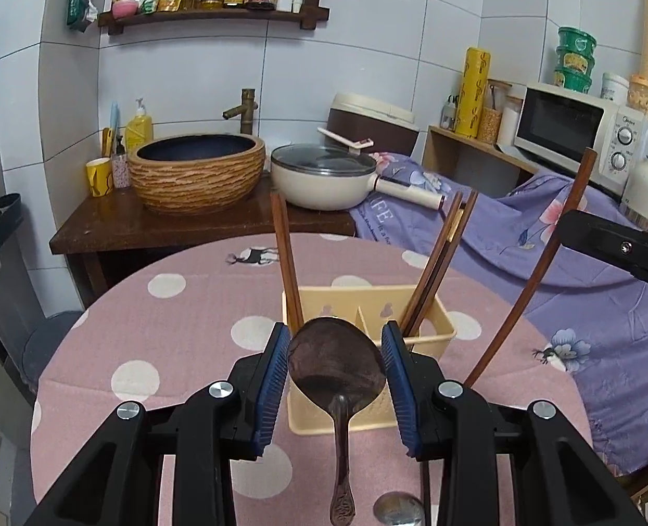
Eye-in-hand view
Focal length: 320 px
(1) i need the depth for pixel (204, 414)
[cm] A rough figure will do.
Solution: 7
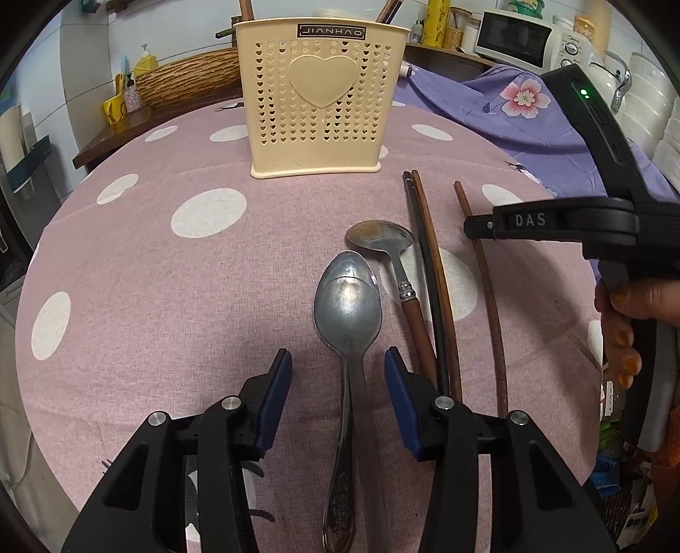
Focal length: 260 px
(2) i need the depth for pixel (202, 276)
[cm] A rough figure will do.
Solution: 16
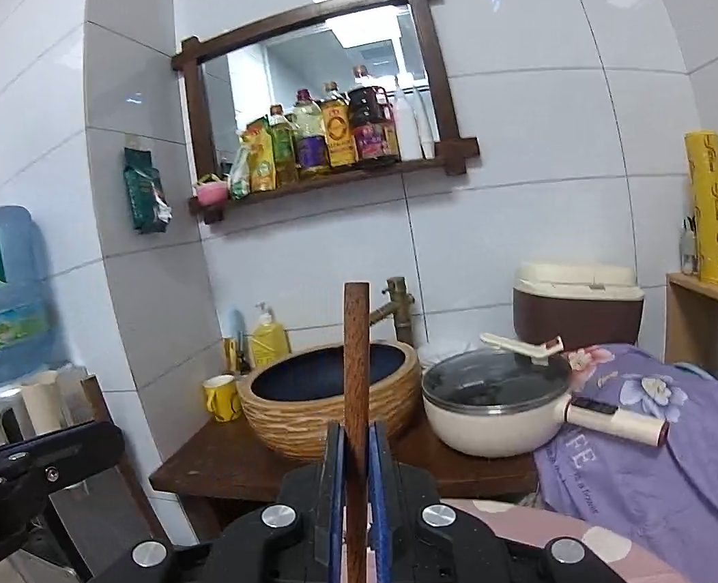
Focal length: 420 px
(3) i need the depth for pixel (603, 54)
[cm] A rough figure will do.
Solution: 86
